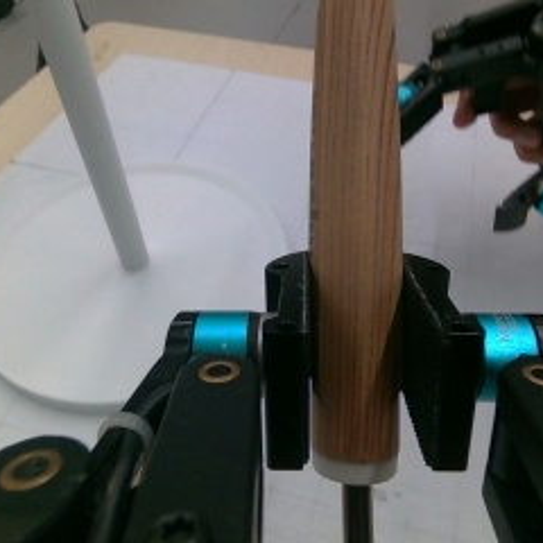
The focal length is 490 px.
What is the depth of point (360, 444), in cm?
9.1
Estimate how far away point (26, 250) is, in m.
0.336
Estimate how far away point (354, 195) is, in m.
0.092
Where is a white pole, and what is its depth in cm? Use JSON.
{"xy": [59, 30], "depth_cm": 20.4}
